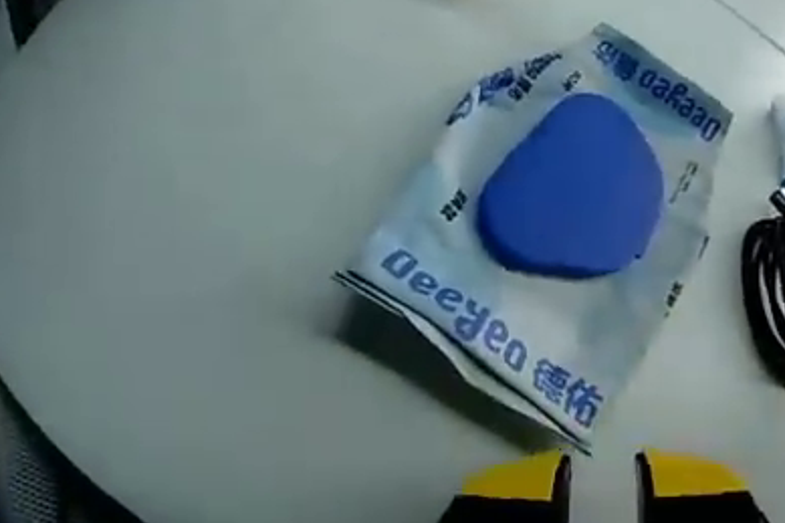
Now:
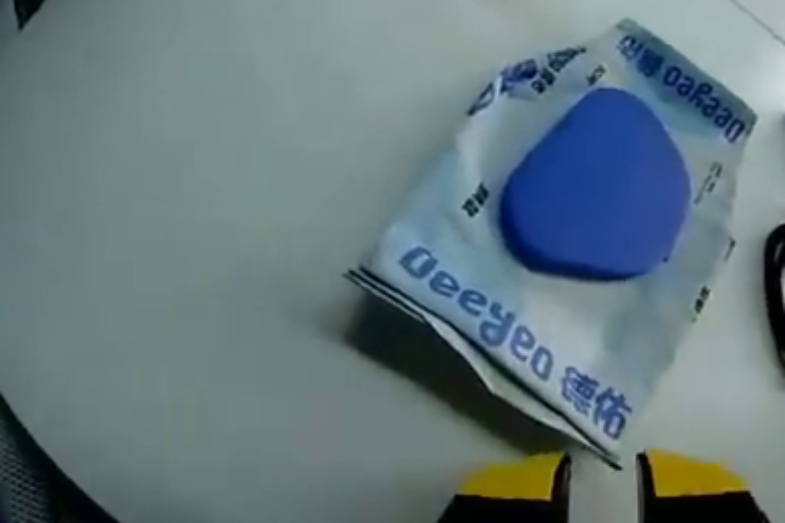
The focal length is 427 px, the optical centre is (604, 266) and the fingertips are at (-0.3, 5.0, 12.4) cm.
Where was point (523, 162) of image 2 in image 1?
[500, 169]
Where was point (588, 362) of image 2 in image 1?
[561, 354]
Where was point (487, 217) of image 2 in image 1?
[465, 221]
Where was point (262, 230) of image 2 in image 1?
[256, 238]
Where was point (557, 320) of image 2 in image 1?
[534, 316]
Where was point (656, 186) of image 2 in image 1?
[631, 187]
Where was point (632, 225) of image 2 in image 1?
[607, 225]
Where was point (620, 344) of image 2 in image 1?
[594, 338]
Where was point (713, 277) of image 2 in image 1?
[686, 273]
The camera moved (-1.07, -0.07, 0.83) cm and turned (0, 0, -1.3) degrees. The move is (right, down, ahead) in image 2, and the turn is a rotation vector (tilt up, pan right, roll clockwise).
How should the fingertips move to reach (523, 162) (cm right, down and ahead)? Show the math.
In image 1: (500, 169)
Lens distortion: too large to triangulate
Depth ~ 16.0 cm
Right of the camera = (x - centre x) * depth / focal length = (523 - 604) * 16.0 / 427 = -3.0 cm
Down from the camera = (y - centre y) * depth / focal length = (162 - 266) * 16.0 / 427 = -3.9 cm
From the fingertips = (right, down, depth) - fingertips = (-3.0, -3.9, 16.0) - (-0.3, 5.0, 12.4) = (-2.7, -8.9, 3.6) cm
Between the fingers? no
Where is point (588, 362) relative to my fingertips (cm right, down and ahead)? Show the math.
In image 1: (561, 354)
Lens distortion: small
With the camera's turn undone = (561, 354) rotated by (0, 0, 1.3) degrees = (559, 353)
Disparity in x = 559 - 588 = -29 px
Pixels from centre = 559 - 604 = -45 px
Depth = (focal length * move right - pixels from centre * move ahead) / disparity = (427 * (-1.07) - (-45) * 0.83) / (-29) = (-456.89 - (-37.35)) / (-29) = -419.54 / (-29) = 14.5 cm
Right of the camera = (x - centre x) * depth / focal length = (588 - 604) * 14.5 / 427 = -0.5 cm
Down from the camera = (y - centre y) * depth / focal length = (362 - 266) * 14.5 / 427 = 3.3 cm
From the fingertips = (right, down, depth) - fingertips = (-0.5, 3.3, 14.5) - (-0.3, 5.0, 12.4) = (-0.2, -1.7, 2.1) cm
Between the fingers? no
